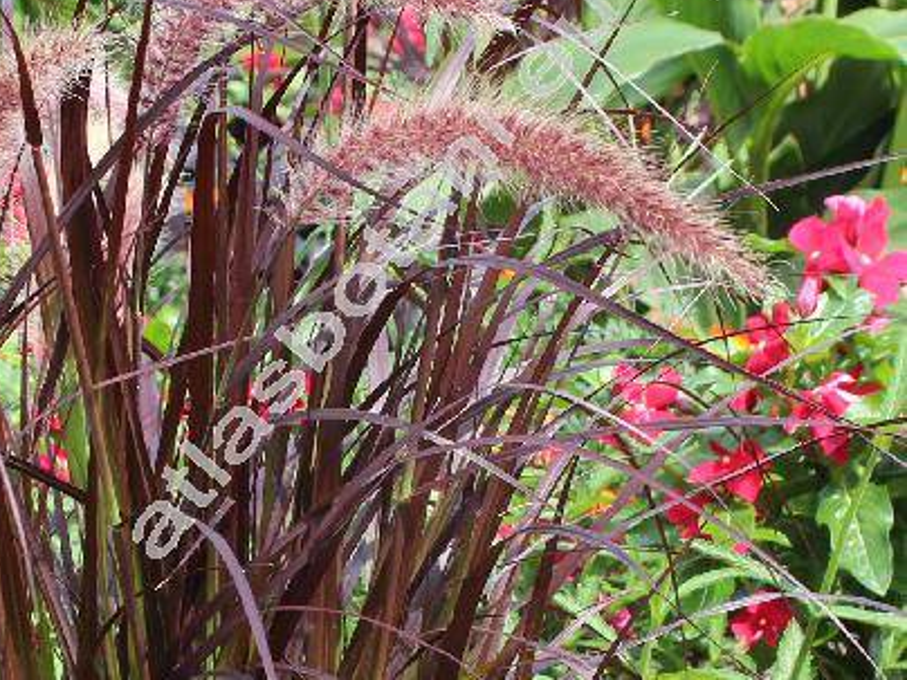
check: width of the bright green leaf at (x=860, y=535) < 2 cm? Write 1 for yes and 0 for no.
0
